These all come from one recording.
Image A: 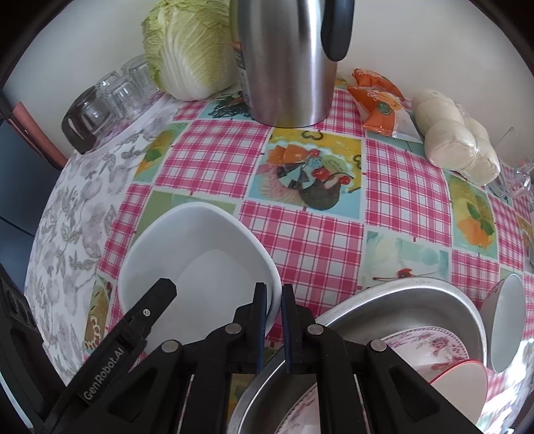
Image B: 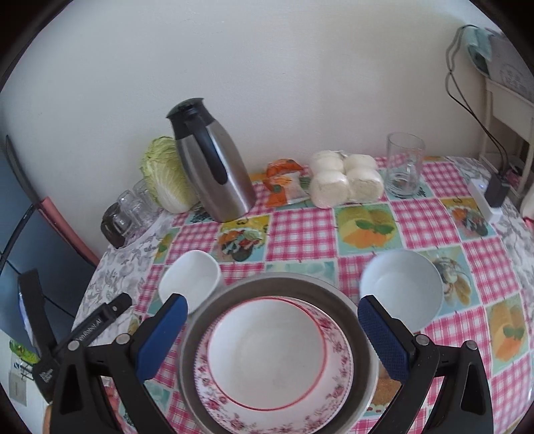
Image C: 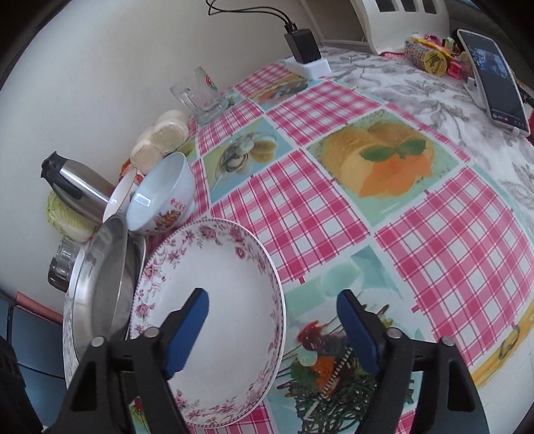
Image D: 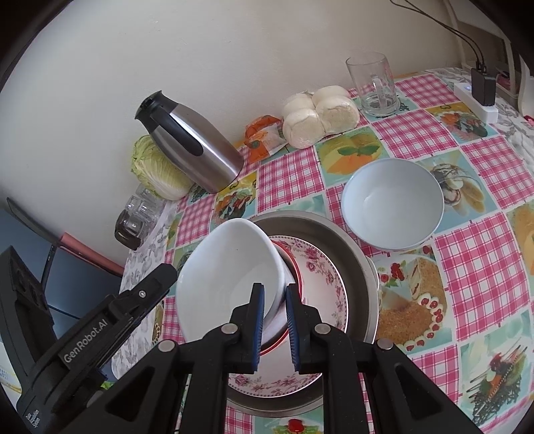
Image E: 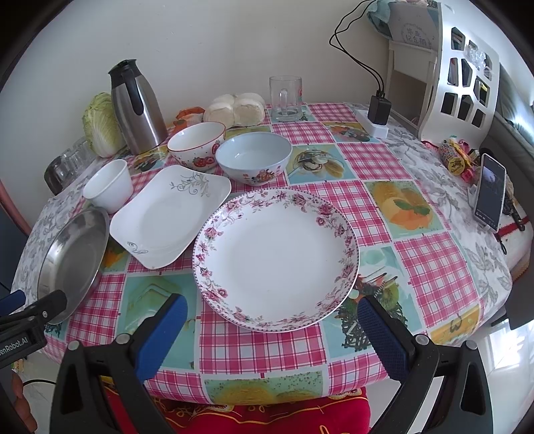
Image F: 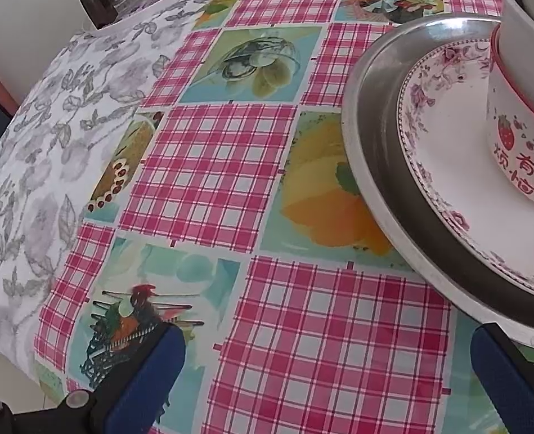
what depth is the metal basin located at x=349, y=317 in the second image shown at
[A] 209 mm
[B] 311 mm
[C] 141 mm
A
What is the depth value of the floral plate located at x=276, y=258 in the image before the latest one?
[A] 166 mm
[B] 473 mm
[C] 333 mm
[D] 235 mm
D
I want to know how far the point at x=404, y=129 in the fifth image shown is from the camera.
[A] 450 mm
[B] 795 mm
A
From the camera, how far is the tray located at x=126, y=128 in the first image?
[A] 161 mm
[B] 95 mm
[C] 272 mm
C
